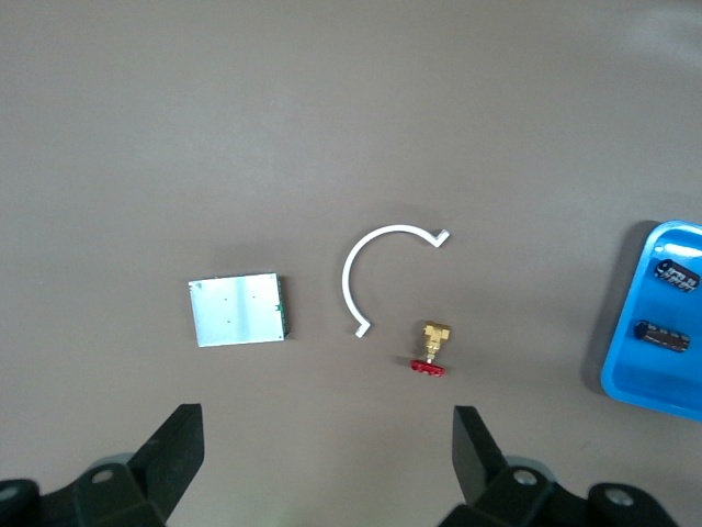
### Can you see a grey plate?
yep

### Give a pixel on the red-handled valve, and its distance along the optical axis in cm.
[429, 349], 61.4 cm

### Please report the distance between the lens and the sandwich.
not in the image

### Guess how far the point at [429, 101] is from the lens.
approximately 60.0 cm

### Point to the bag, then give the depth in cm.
bag not visible

